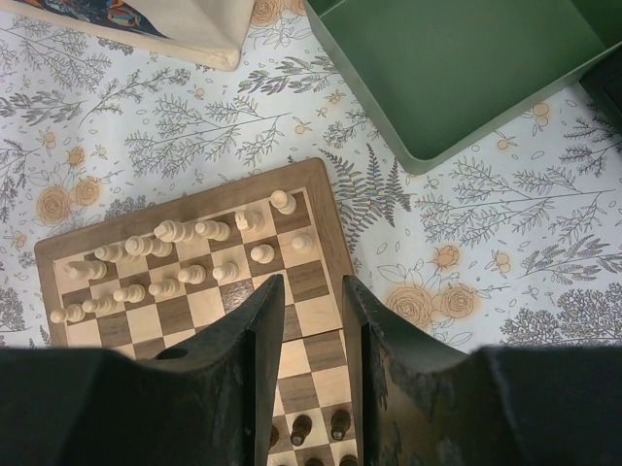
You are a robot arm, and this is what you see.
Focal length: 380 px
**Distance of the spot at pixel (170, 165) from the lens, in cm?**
36.9 cm.

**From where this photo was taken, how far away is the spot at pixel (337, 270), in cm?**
31.4 cm.

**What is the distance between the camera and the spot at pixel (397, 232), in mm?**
333 mm.

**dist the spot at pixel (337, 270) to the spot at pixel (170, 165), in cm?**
19.4 cm.

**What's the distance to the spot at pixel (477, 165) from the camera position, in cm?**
32.6 cm.

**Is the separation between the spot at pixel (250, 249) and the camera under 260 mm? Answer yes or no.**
No.

